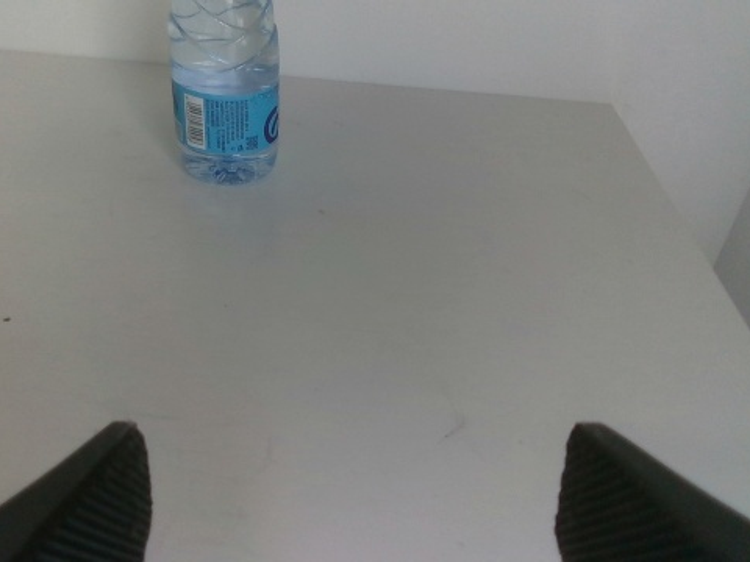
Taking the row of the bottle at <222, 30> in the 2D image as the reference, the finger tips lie below it.
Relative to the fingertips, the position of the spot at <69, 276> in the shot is higher.
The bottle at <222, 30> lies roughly 13.4 in from the fingertips.
